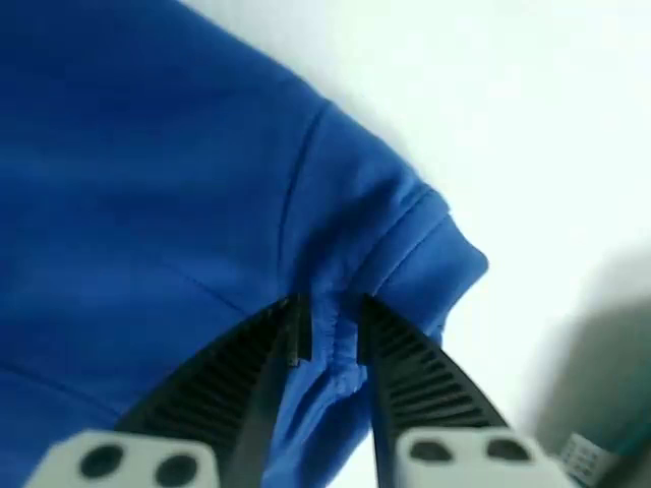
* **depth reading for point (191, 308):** 13.9 cm
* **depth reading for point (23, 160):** 12.6 cm
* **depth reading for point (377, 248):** 13.8 cm
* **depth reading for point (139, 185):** 13.2 cm
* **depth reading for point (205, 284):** 13.9 cm
